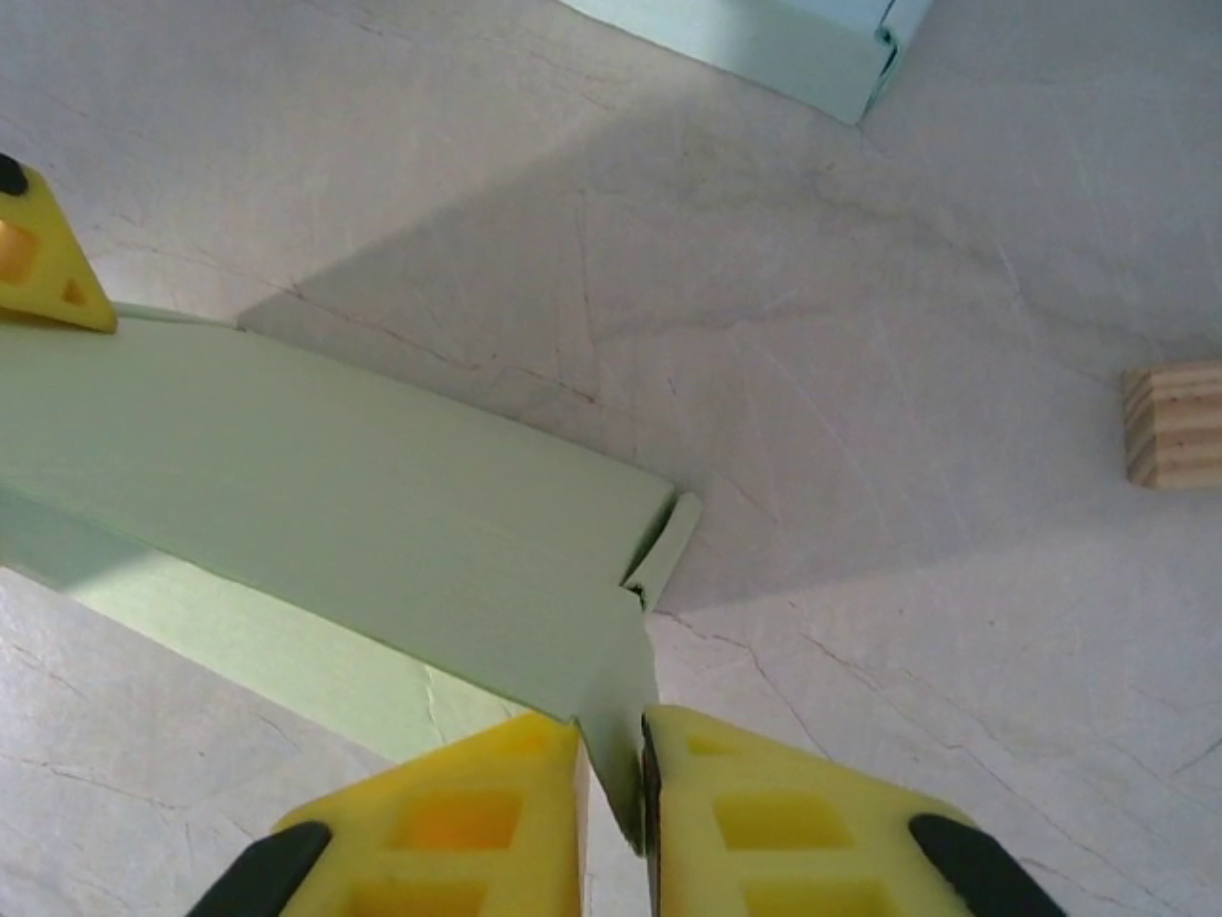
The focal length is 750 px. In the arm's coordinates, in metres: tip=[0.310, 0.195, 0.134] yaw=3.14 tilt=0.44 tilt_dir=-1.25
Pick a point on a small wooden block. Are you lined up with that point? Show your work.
Small wooden block: pixel (1173, 402)
Going straight down, the gripper lands at: (614, 744)
Error right in the picture ≈ 0.117 m
Error up in the picture ≈ 0.044 m
Picture right, in the arm's axes = (cos(yaw), sin(yaw)) = (cos(3.14), sin(3.14)) = (-1.000, 0.002)
Picture up, in the arm's axes = (-sin(yaw), cos(yaw)) = (-0.002, -1.000)
Move = error right × picture right + error up × picture up = 0.117 × (-1.000, 0.002) + 0.044 × (-0.002, -1.000) = (-0.117, -0.044) m
New position = tip + move = (0.310, 0.195) + (-0.117, -0.044) = (0.193, 0.151) m
Length of the move = √((-0.117)² + (-0.044)²) = 0.125 m
Lined up (within 0.02 m)? 0.125 ≥ 0.02, so no
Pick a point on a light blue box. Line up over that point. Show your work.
Light blue box: pixel (825, 52)
Going straight down, the gripper lands at: (614, 744)
Error right in the picture ≈ 0.038 m
Error up in the picture ≈ 0.124 m
Picture right, in the arm's axes = (cos(yaw), sin(yaw)) = (cos(3.14), sin(3.14)) = (-1.000, 0.002)
Picture up, in the arm's axes = (-sin(yaw), cos(yaw)) = (-0.002, -1.000)
Move = error right × picture right + error up × picture up = 0.038 × (-1.000, 0.002) + 0.124 × (-0.002, -1.000) = (-0.038, -0.124) m
New position = tip + move = (0.310, 0.195) + (-0.038, -0.124) = (0.272, 0.071) m
Length of the move = √((-0.038)² + (-0.124)²) = 0.130 m
Lined up to begin with (within 0.02 m)? 0.130 ≥ 0.02, so no
